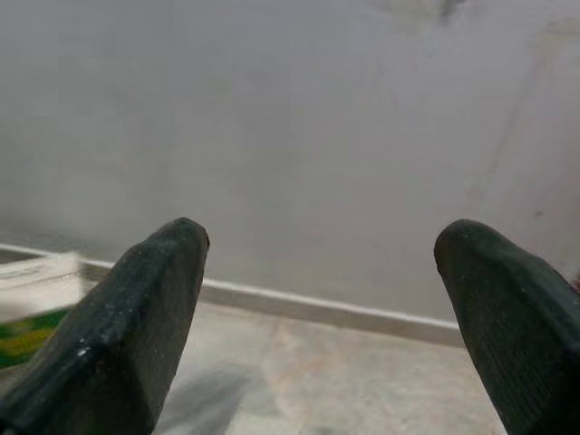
In this image, the depth of pixel (x=38, y=144) is roughly 88.8 cm.
Between pixel (x=507, y=244) and pixel (x=207, y=156), the object deeper in the scene is pixel (x=207, y=156).
A string stretched from pixel (x=196, y=164) to pixel (x=307, y=408) would measure 65.1 cm.
